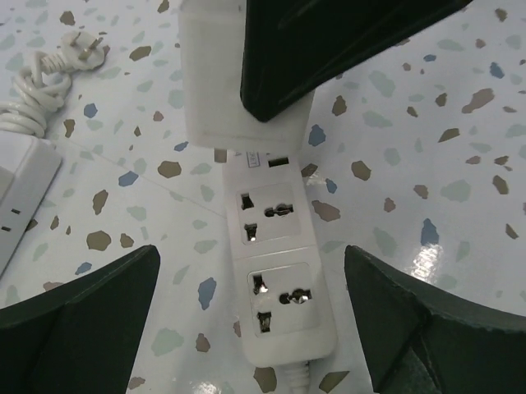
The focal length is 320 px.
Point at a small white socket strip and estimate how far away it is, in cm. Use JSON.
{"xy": [285, 311], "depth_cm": 16.6}
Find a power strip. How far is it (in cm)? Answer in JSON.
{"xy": [29, 162], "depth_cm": 22.4}
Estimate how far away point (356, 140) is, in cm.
23.4
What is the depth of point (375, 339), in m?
0.108
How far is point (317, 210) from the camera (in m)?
0.217
